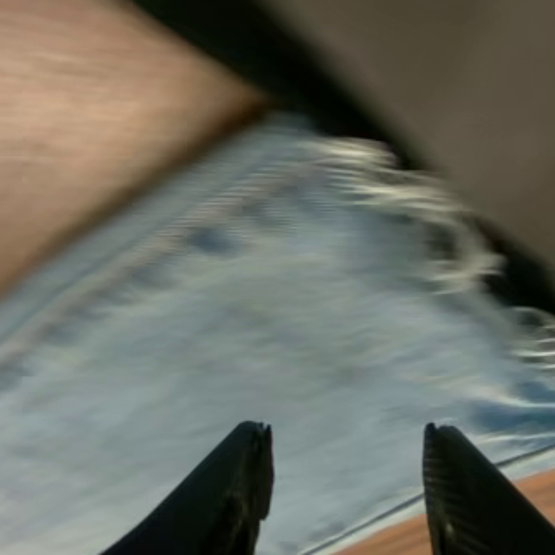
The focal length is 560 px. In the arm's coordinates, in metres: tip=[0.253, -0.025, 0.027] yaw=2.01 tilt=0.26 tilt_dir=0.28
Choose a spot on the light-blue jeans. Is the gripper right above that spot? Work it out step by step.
Light-blue jeans: at (258, 299)
Where the gripper would land: (354, 294)
Gap right in the picture ≈ -0.021 m
Gap up in the picture ≈ -0.003 m
Picture right, in the arm's axes = (cos(yaw), sin(yaw)) = (cos(2.01), sin(2.01)) = (-0.425, 0.905)
Picture up, in the arm's axes = (-sin(yaw), cos(yaw)) = (-0.905, -0.425)
Move = gap right × picture right + gap up × picture up = -0.021 × (-0.425, 0.905) + (-0.003) × (-0.905, -0.425) = (0.012, -0.018) m
Target = tip + move = (0.253, -0.025) + (0.012, -0.018) = (0.265, -0.043) m
Distance to move = √(0.012² + (-0.018)²) = 0.022 m
Lined up (within 0.02 m)? 0.022 ≥ 0.02, so no
